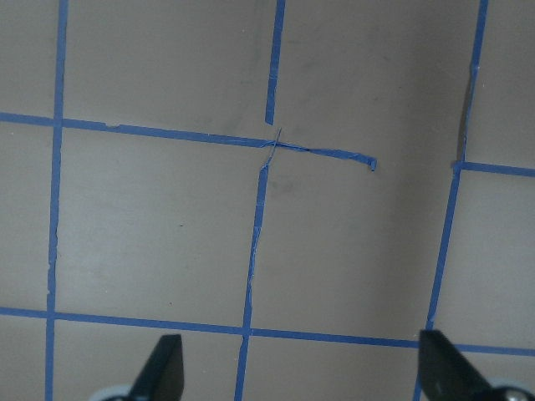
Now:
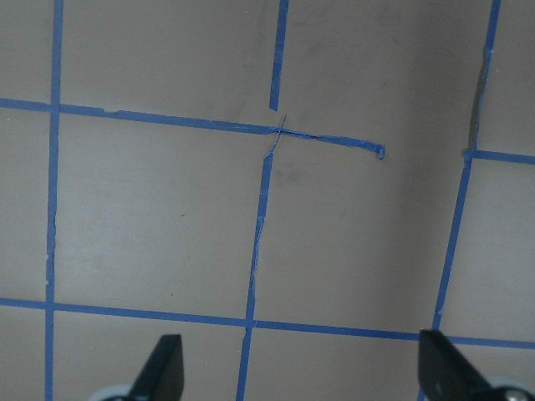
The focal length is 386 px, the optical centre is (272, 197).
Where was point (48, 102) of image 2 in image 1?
[52, 117]
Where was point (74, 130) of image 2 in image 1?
[77, 144]
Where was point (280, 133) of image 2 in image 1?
[275, 146]
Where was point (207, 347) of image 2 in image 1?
[205, 355]
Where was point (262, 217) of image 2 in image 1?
[258, 227]
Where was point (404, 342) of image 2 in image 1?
[398, 350]
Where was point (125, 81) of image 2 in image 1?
[126, 97]
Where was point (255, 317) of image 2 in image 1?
[252, 325]
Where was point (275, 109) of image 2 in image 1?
[270, 123]
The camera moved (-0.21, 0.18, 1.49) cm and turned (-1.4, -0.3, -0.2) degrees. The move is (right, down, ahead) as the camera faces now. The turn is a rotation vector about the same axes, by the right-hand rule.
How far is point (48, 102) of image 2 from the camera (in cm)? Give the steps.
In image 1: (52, 117)
Lens distortion: small
Corrected for the turn = (52, 117) rotated by (1.4, 0.3, 0.2) degrees = (54, 107)
Disparity in x = 54 - 48 = 6 px, too small to triangulate
Depth: about 43.2 cm
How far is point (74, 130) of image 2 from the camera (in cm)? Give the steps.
In image 1: (77, 144)
Lens distortion: small
Corrected for the turn = (77, 144) rotated by (1.4, 0.3, 0.2) degrees = (79, 134)
Disparity in x = 79 - 74 = 5 px, too small to triangulate
Depth: about 43.9 cm
